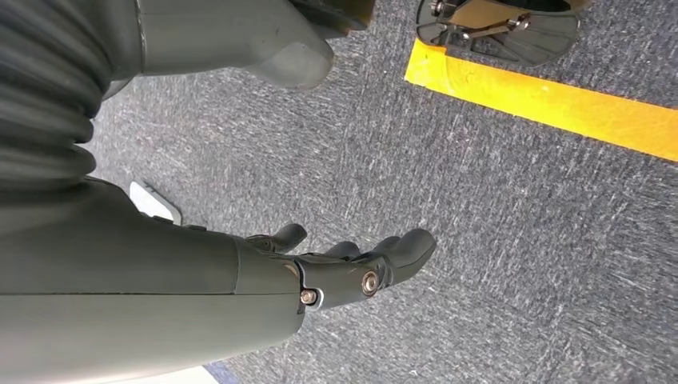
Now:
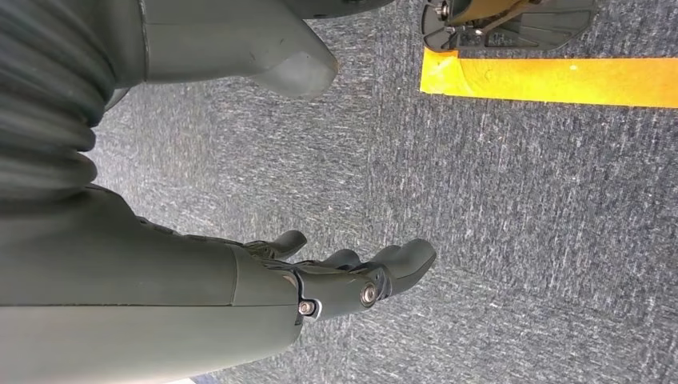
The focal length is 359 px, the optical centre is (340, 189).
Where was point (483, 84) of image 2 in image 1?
[462, 86]
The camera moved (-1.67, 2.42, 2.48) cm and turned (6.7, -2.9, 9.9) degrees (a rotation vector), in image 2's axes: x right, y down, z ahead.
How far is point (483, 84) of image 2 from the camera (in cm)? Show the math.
In image 1: (462, 86)
Lens distortion: small
Without the rotation = (462, 86) rotated by (-6.7, 2.9, -9.9) degrees = (463, 108)
Parallax in y = 108 - 84 = 24 px
Pixels from centre = 108 - 189 = -81 px
Depth = (focal length * move down - pixels from centre * move ahead) / parallax = (359 * 2.42 - (-81) * 2.48) / 24 = (868.78 - (-200.88)) / 24 = 1069.66 / 24 = 44.6 cm
